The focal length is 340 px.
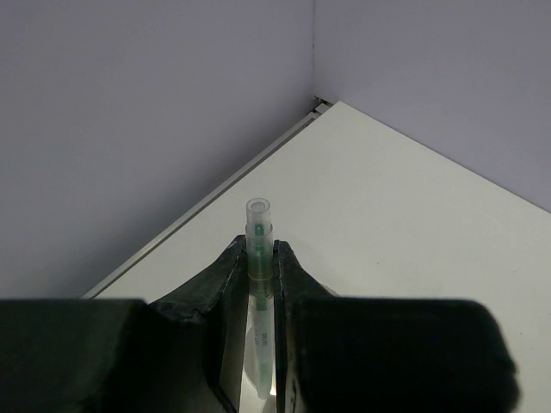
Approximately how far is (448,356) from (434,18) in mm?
457

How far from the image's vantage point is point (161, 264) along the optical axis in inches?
17.30

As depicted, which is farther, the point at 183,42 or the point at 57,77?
the point at 183,42

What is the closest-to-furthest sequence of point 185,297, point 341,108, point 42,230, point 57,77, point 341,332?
point 341,332
point 185,297
point 57,77
point 42,230
point 341,108

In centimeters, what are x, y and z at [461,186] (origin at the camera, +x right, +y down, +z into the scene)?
(26.0, -3.2, 46.8)

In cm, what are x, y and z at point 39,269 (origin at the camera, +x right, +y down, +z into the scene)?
(-28.0, 7.1, 39.7)

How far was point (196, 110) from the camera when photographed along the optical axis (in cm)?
44.4

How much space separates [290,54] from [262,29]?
8.1cm

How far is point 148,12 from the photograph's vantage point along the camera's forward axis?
33.0 cm

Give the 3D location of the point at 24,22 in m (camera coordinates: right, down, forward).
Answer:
(-0.200, -0.149, 0.267)

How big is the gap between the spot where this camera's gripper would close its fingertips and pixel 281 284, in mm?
57

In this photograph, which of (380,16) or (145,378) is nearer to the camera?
(145,378)

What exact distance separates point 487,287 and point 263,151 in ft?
1.200

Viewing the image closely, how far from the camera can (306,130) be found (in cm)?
55.4

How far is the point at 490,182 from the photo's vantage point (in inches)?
18.39

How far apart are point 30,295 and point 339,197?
412mm

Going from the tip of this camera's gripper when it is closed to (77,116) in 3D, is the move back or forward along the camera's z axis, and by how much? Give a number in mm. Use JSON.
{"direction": "forward", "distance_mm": 186}

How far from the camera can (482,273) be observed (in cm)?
39.7

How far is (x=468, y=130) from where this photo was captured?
1.459 ft

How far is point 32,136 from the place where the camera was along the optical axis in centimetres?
31.4

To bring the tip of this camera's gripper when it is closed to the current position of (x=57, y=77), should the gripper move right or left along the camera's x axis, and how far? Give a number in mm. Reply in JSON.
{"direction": "left", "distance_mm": 192}

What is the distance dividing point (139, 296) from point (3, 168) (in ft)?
0.654

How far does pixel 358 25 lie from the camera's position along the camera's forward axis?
0.464 m

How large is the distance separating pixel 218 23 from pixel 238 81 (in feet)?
0.286

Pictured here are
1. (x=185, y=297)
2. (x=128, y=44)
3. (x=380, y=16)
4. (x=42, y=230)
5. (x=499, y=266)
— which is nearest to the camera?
(x=185, y=297)

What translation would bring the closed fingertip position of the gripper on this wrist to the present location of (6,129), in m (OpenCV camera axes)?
(-0.232, -0.088, 0.146)
